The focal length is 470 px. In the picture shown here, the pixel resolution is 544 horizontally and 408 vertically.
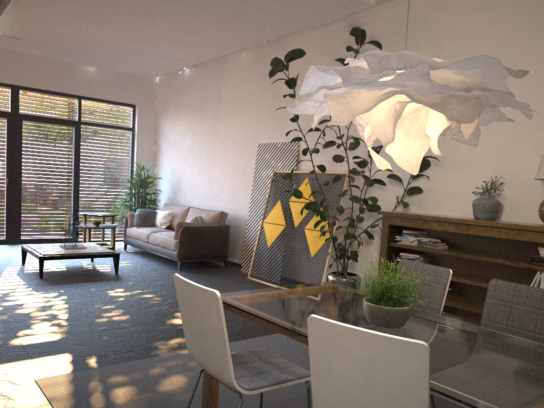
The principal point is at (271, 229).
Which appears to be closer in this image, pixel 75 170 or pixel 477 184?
pixel 477 184

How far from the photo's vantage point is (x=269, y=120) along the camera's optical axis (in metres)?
7.15

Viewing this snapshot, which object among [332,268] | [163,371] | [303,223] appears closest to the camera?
[163,371]

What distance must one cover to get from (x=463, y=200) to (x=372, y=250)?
50.5 inches

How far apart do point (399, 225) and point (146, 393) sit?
119 inches

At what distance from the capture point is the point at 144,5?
5631 millimetres

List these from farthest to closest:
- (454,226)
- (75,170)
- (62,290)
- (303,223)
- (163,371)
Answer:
(75,170) > (303,223) > (62,290) > (454,226) > (163,371)

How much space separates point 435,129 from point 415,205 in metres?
3.16

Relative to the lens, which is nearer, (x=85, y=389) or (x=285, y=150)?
(x=85, y=389)

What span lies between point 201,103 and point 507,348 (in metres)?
7.63

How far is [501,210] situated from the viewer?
4.44 metres

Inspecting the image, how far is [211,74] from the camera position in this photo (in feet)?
27.6

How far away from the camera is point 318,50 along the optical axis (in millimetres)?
6318

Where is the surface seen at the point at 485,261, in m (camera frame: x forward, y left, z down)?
(4.52, -2.06, 0.31)

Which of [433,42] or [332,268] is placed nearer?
[433,42]

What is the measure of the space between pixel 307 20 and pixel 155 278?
3.91 m

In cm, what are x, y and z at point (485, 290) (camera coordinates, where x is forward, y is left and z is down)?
(452, -206, 59)

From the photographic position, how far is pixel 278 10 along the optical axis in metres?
5.54

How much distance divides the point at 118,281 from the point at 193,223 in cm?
166

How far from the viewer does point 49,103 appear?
899 centimetres

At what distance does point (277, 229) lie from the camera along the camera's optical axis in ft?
21.8

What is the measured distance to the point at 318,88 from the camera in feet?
6.64

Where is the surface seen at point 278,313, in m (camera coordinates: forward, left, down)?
(2.39, -0.03, 0.42)
